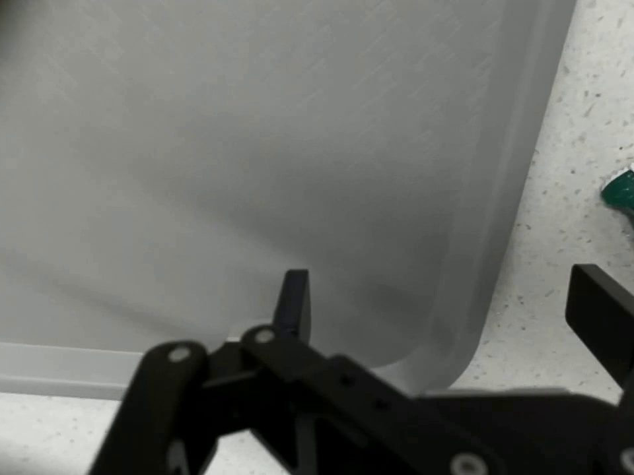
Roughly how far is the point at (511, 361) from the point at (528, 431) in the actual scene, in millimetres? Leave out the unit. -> 190
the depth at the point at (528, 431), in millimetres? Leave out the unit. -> 82
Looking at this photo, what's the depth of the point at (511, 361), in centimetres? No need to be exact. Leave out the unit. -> 26
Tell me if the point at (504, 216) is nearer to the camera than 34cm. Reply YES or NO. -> YES
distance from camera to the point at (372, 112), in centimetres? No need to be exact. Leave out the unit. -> 20
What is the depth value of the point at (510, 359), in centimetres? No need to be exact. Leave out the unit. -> 26
